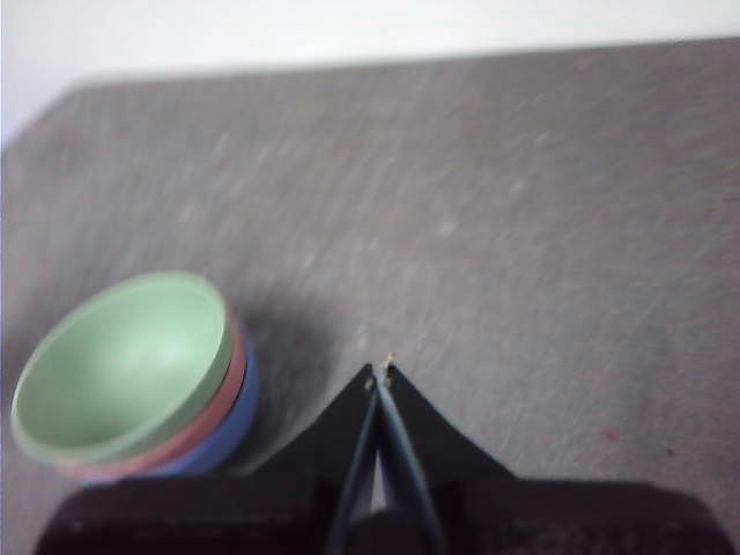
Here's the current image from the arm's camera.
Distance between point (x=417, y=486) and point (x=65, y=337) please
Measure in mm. about 396 mm
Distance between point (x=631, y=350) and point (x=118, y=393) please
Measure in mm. about 406 mm
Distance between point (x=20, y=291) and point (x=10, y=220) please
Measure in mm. about 160 mm
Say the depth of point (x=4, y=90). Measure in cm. about 105 cm
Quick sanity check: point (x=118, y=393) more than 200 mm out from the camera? yes
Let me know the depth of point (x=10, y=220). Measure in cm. about 70 cm
